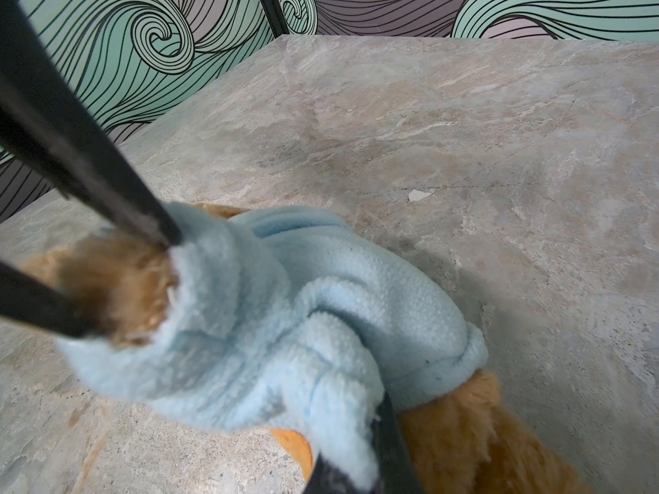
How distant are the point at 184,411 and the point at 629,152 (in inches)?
13.22

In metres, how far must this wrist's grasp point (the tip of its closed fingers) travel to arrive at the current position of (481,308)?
0.12

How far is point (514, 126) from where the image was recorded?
0.26 meters

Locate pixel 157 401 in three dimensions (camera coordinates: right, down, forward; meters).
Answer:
(-0.038, 0.033, 0.068)

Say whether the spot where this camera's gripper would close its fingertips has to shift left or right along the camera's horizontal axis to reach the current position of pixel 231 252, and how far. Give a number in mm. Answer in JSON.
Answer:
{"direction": "left", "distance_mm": 34}

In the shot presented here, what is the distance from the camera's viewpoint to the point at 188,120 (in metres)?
0.53

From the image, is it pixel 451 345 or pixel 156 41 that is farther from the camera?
pixel 156 41

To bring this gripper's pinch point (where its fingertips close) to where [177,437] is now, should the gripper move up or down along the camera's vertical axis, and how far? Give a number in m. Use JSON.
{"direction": "down", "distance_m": 0.071}

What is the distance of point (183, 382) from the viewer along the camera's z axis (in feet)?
0.21

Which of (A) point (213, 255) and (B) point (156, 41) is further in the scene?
(B) point (156, 41)

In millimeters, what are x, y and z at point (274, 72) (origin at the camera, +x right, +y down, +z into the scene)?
(-103, -315, 548)

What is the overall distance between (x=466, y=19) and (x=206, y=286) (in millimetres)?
565

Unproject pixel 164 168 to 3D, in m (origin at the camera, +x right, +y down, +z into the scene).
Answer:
(-0.241, -0.109, 0.443)

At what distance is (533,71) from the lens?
30.7 centimetres

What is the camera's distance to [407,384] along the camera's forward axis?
0.09 metres

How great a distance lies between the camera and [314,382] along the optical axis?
0.219 ft

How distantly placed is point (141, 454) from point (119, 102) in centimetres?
59.5

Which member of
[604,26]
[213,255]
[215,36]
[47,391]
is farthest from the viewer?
[215,36]

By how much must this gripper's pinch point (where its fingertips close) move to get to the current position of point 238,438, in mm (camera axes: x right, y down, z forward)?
(-67, 65, 92)

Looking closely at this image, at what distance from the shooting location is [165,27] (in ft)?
1.89

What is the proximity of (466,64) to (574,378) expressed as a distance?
0.38 metres

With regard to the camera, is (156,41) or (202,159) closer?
(202,159)

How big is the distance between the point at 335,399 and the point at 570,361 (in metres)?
0.16

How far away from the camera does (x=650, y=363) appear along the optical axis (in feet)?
0.43

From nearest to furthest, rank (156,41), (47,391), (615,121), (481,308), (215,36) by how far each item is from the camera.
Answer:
1. (481,308)
2. (615,121)
3. (47,391)
4. (156,41)
5. (215,36)

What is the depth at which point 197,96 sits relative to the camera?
591mm

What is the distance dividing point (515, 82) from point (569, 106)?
73mm
